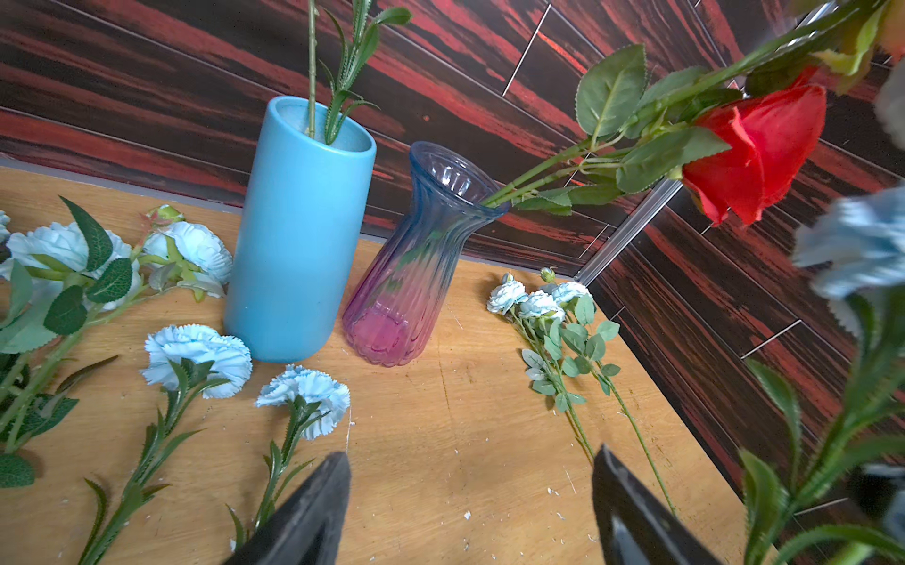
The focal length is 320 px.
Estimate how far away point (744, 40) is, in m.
0.545
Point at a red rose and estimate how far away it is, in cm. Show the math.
Position in the image: (754, 152)
Edges: (738, 100), (782, 198)
Size in pixels = sqrt((782 - 738)**2 + (198 - 100)**2) = 107 px
Real size ~ 5.2 cm
Distance = focal length * real size / size in pixels = 320 * 5.2 / 107 = 15.6 cm
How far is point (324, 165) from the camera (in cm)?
20.8
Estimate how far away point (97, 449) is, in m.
0.213
